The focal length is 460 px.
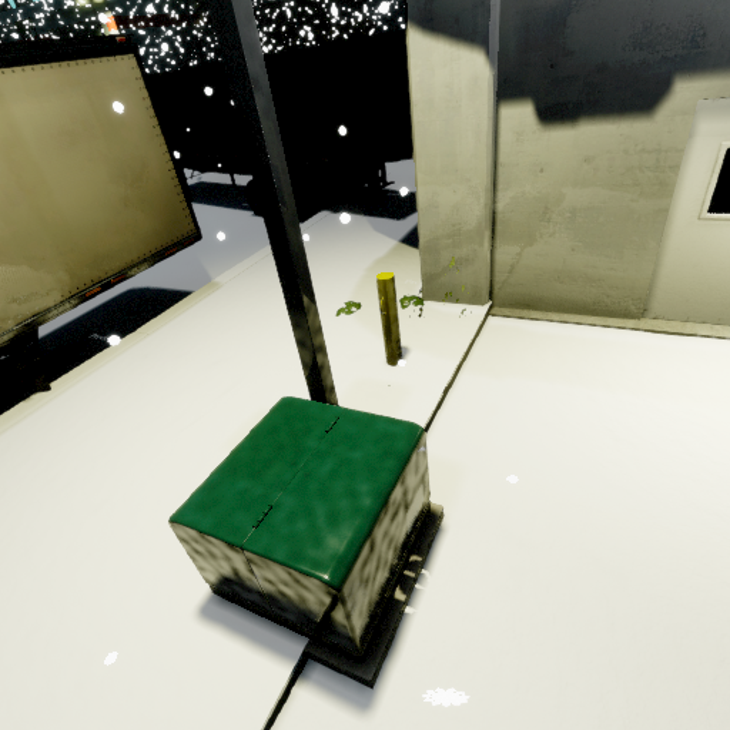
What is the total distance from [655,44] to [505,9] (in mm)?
1536

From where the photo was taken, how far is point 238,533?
2739 millimetres

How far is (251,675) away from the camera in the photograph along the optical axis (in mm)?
2938

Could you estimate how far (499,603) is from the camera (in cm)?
326

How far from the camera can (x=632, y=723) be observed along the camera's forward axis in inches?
101

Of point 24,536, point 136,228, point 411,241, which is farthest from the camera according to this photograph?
point 411,241

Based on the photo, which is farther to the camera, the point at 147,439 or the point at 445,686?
the point at 147,439

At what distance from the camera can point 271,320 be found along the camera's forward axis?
731cm

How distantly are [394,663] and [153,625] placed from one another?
5.99 feet

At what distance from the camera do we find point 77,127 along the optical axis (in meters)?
6.17

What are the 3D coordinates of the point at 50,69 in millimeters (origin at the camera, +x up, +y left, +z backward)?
(3565, 3810, -5818)

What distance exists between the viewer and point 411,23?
5300 mm

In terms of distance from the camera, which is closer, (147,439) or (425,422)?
(425,422)

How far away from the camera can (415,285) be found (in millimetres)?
7659

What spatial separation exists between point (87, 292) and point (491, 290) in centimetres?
574

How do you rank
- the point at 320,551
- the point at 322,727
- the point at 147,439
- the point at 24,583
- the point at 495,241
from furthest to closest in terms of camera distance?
the point at 495,241
the point at 147,439
the point at 24,583
the point at 322,727
the point at 320,551

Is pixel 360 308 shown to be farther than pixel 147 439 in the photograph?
Yes

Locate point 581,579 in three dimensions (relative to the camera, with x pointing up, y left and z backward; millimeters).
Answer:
(-1628, -1635, -3335)

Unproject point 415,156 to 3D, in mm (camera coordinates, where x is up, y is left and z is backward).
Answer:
(2660, -654, -6051)

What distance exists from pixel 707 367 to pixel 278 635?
5.33 metres

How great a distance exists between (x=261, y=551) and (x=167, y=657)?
135 centimetres

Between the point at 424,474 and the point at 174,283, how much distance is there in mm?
8337

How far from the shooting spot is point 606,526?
12.0 ft
